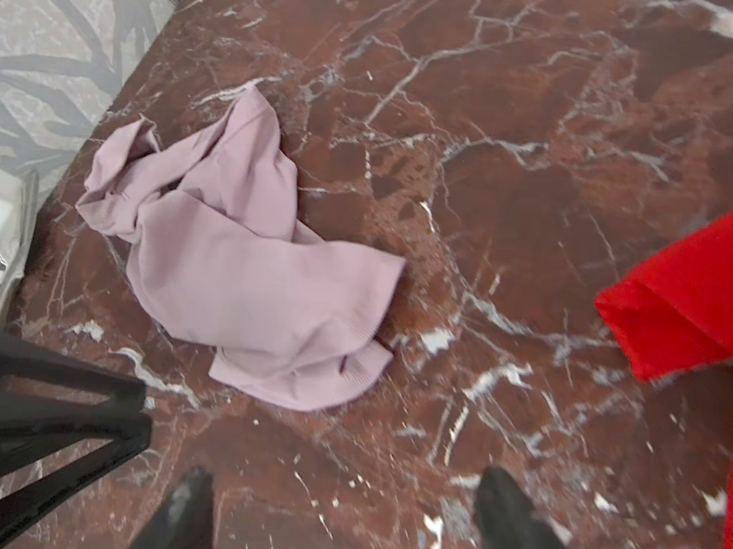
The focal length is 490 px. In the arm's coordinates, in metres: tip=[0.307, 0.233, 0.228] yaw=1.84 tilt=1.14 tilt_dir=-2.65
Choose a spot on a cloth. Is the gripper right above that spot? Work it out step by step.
Cloth: at (243, 283)
Where the gripper would land: (513, 545)
Error right in the image ≈ -0.150 m
Error up in the image ≈ 0.152 m
Image right, in the arm's axes = (cos(yaw), sin(yaw)) = (cos(1.84), sin(1.84)) = (-0.266, 0.964)
Image up, in the arm's axes = (-sin(yaw), cos(yaw)) = (-0.964, -0.266)
Move = error right * image right + error up * image up = -0.150 * (-0.266, 0.964) + 0.152 * (-0.964, -0.266) = (-0.107, -0.185) m
Goal = tip + move = (0.307, 0.233) + (-0.107, -0.185) = (0.200, 0.048) m
Distance to move = sqrt((-0.107)^2 + (-0.185)^2) = 0.214 m
Lined up (within 0.02 m)? 0.214 >= 0.02, so no
